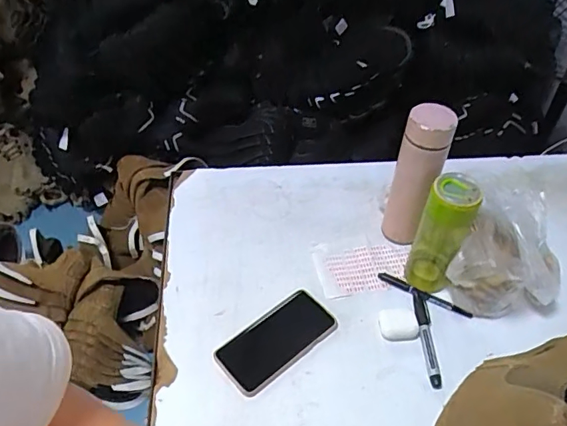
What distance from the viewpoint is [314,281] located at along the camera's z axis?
76.9cm

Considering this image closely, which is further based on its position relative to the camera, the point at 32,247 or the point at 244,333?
the point at 32,247

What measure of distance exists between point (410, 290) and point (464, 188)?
0.19 metres

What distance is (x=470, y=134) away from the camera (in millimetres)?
1788

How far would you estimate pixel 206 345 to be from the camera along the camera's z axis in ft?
2.24

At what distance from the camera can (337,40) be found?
5.787 ft

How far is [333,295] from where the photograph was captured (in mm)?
758

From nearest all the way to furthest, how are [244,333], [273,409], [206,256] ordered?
[273,409]
[244,333]
[206,256]

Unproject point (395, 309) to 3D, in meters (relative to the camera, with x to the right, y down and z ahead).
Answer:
(0.163, 0.141, 0.729)

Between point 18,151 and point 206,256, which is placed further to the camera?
point 18,151

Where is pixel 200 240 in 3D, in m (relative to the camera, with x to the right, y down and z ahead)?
(-0.135, 0.045, 0.820)

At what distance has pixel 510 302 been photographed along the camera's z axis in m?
0.72

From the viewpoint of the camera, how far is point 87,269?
1501 millimetres

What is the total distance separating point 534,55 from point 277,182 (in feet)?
3.94

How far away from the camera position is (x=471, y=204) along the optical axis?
0.64 m

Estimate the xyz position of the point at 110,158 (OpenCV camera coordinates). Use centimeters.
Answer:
(-62.7, -19.6, 181.6)

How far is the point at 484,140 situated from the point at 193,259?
1.35 m

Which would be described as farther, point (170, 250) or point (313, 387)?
point (170, 250)

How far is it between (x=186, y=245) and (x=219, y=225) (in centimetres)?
6.6

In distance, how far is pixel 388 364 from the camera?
0.68 m

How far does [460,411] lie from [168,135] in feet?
4.72

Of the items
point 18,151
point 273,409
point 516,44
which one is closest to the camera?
point 273,409

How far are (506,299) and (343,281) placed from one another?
23.6cm
